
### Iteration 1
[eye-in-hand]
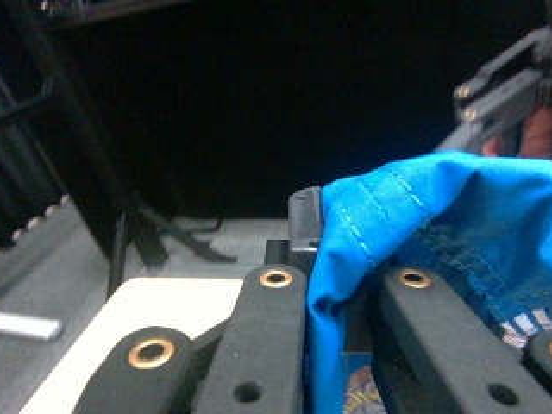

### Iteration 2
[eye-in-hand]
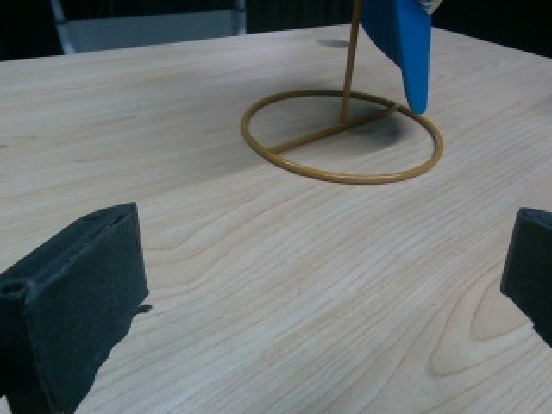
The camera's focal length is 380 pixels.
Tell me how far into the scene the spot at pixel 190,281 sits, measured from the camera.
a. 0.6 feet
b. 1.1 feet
a. 0.6 feet

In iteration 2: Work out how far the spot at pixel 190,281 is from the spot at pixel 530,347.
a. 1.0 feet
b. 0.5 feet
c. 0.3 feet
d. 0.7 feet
b. 0.5 feet

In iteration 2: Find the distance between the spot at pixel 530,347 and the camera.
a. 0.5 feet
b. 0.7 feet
a. 0.5 feet

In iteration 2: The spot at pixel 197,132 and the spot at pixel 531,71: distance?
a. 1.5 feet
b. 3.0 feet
a. 1.5 feet

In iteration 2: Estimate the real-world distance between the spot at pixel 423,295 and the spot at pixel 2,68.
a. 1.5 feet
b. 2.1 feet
a. 1.5 feet

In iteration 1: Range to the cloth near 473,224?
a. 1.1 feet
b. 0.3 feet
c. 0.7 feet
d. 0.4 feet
b. 0.3 feet

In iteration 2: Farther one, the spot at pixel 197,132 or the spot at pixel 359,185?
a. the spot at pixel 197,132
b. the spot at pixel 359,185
a. the spot at pixel 197,132

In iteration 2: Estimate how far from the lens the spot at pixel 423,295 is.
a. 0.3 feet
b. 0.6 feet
b. 0.6 feet

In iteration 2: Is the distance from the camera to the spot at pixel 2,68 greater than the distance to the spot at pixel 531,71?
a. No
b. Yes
a. No

